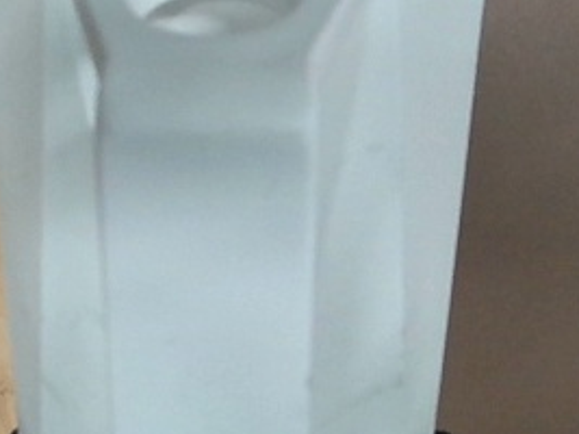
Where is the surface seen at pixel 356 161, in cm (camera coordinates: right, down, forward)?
(0.8, -0.7, 10.5)

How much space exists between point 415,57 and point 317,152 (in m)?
0.025

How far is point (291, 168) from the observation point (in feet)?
0.308

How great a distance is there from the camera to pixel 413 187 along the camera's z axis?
113 mm

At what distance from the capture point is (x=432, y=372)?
12.6 cm

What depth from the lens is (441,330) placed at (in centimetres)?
12.6

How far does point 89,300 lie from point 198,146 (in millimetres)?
25

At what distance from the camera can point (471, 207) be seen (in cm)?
40.1

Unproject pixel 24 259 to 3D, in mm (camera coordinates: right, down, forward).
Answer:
(-34, 5, 108)

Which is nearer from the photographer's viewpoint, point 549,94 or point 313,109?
point 313,109

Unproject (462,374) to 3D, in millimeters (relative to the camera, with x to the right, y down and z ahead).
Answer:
(83, 75, 406)

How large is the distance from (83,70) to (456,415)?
345 millimetres

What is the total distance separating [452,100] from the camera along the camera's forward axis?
119 mm

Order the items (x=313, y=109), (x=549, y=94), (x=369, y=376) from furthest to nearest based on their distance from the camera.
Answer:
1. (x=549, y=94)
2. (x=369, y=376)
3. (x=313, y=109)

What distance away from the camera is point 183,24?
10.2 centimetres

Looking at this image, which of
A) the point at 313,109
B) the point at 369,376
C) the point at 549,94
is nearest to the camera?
the point at 313,109

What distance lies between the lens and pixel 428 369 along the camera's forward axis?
125 mm

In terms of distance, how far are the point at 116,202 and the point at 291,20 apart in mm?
30

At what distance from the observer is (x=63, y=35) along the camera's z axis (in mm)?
101

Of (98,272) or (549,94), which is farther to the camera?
(549,94)

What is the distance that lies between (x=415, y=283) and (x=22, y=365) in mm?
55

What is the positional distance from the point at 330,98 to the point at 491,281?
1.065 ft

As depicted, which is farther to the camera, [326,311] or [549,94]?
[549,94]
